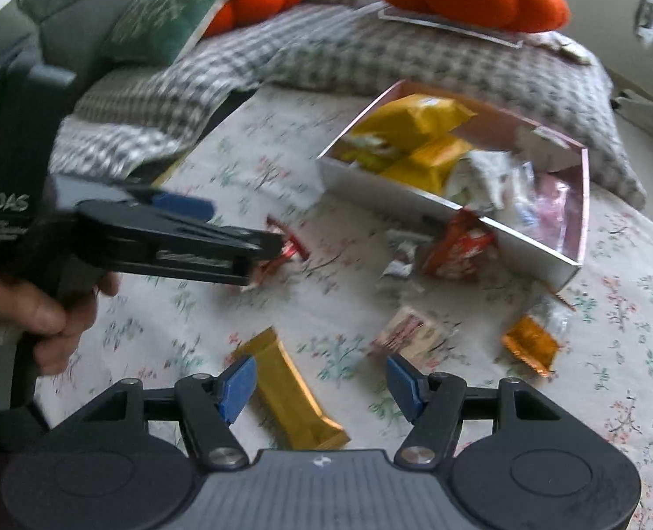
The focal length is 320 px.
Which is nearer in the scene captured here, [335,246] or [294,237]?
[294,237]

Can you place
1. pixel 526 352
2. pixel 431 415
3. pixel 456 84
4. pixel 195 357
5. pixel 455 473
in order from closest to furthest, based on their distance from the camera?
1. pixel 455 473
2. pixel 431 415
3. pixel 526 352
4. pixel 195 357
5. pixel 456 84

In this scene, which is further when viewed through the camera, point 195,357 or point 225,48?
point 225,48

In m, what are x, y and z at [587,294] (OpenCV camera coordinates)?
(0.246, 0.023, 0.233)

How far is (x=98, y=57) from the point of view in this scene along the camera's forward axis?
0.53 meters

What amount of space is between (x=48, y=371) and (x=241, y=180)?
0.929ft

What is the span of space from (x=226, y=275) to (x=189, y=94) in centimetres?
38.3

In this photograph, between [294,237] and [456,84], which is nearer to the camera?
[294,237]

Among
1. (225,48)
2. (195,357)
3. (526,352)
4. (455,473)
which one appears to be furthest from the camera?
(225,48)

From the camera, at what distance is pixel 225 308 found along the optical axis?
271 mm

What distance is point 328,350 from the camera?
24.3cm

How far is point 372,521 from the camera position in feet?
0.12

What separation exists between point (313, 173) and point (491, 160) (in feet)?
0.61

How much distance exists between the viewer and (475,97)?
0.34 m

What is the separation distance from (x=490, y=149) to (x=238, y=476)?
1.327 feet

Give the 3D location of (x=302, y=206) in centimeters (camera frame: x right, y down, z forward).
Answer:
(-2.4, -5.9, 32.3)

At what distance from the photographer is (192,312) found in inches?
10.68

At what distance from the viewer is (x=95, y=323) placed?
0.894 ft

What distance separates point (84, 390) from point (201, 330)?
14.6 centimetres

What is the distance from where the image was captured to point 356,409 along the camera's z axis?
0.709ft

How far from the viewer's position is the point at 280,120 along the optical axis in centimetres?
40.8

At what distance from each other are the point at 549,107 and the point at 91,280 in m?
0.48

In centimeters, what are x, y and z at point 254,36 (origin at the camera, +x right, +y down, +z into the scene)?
(-13.0, -42.8, 48.5)
